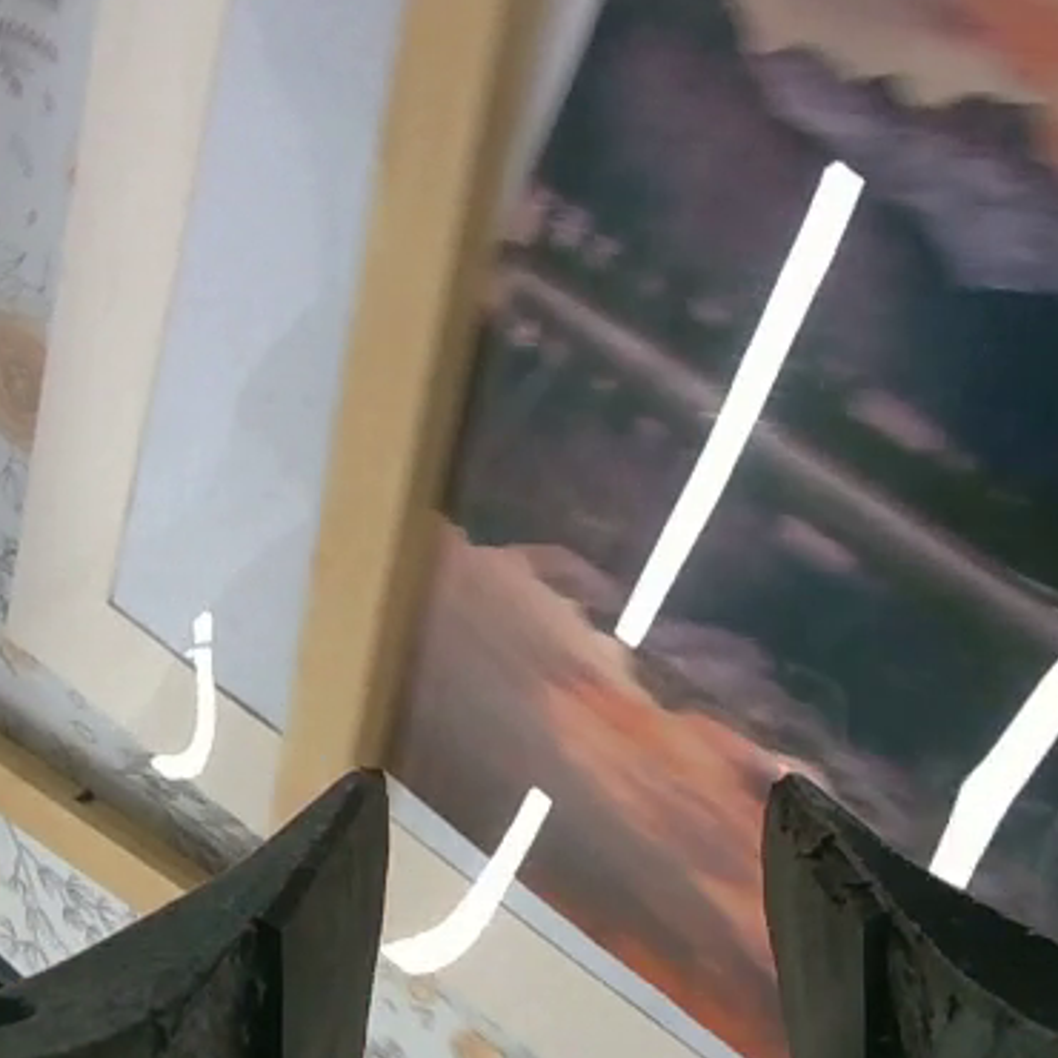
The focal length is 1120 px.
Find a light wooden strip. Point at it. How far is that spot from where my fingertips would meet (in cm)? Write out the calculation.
Where the fingertips would meet: at (573, 800), depth ≈ 14.9 cm
Light wooden strip: at (470, 27), depth ≈ 20.9 cm
Ahead = object depth - fingertip depth = 20.9 - 14.9 = 6.0 cm
Right of the fingertips ≈ -2.0 cm
Down from the fingertips ≈ -13.8 cm
Straight-line distance = √(ahead² + right² + down²) = √(6.0² + (-2.0)² + (-13.8)²) = 15.2 cm
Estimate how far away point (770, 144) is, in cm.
19.9
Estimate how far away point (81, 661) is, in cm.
34.4
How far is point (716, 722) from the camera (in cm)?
24.5
